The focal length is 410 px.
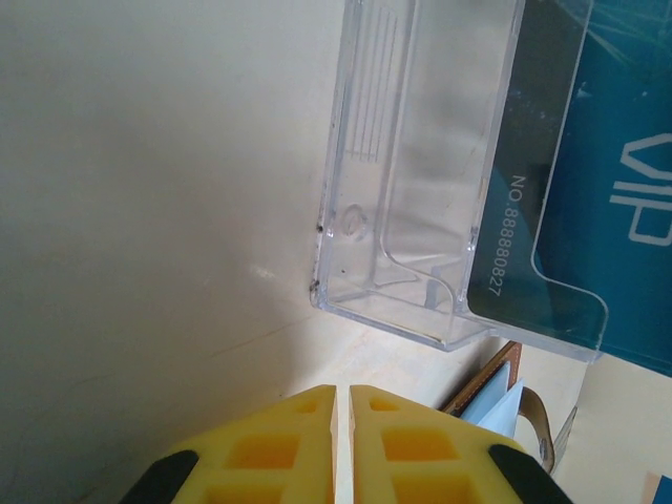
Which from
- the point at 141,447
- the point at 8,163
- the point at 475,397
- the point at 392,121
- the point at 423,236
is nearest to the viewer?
the point at 8,163

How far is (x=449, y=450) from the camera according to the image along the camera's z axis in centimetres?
6.4

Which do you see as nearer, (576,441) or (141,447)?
(141,447)

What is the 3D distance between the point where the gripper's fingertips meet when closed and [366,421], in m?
0.02

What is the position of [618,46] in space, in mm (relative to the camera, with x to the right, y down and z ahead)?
(54, -39, 78)

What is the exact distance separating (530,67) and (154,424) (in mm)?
100

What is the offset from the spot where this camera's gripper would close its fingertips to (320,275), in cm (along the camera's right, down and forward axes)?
(-0.5, -2.9, 0.1)

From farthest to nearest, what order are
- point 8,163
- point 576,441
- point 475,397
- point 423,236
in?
point 576,441 > point 475,397 > point 423,236 > point 8,163

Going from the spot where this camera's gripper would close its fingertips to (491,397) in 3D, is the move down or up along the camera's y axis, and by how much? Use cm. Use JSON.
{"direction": "down", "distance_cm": 3.2}

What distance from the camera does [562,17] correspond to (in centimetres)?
8.2

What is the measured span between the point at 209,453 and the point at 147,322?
22 mm

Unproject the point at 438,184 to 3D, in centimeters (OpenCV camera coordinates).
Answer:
(3.1, -2.0, 12.5)

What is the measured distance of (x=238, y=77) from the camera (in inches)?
2.61

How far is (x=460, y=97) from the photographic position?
0.403ft

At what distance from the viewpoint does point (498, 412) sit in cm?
18.9

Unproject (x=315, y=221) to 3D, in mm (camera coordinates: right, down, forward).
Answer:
(-4, -6, 88)

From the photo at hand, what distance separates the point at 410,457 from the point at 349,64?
0.250ft

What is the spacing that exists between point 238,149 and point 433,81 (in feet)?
0.21

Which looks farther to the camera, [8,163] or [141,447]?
[141,447]

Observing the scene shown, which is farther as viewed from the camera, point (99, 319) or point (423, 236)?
point (423, 236)

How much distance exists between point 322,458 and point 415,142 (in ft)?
0.27

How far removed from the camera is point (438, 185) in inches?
4.94

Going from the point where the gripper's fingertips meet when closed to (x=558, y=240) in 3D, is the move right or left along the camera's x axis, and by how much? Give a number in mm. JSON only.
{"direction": "right", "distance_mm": 45}

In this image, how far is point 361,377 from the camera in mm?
119

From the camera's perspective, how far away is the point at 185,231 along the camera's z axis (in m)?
0.07

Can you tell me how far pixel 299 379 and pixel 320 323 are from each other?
0.01 m

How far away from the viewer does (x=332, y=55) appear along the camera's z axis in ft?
0.26
